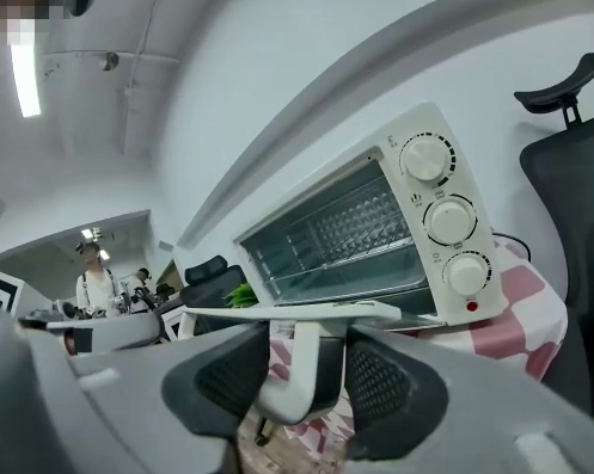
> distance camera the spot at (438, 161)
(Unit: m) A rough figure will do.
0.13 m
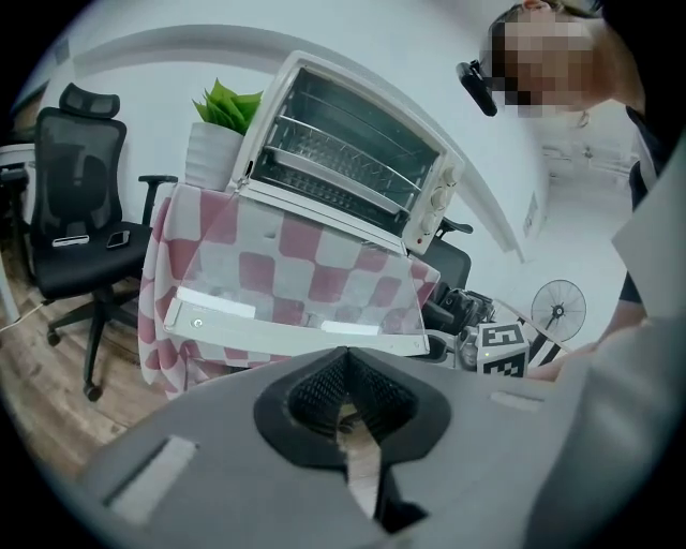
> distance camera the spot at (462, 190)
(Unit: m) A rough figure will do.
1.01 m
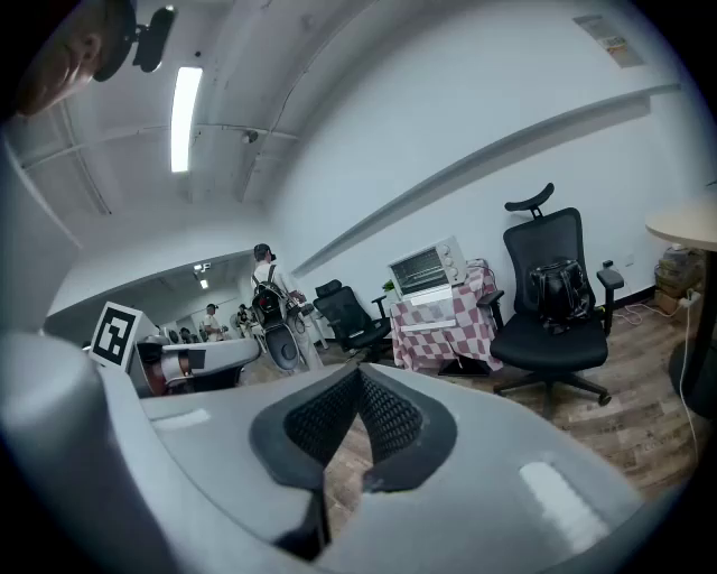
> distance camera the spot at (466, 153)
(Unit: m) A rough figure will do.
0.88 m
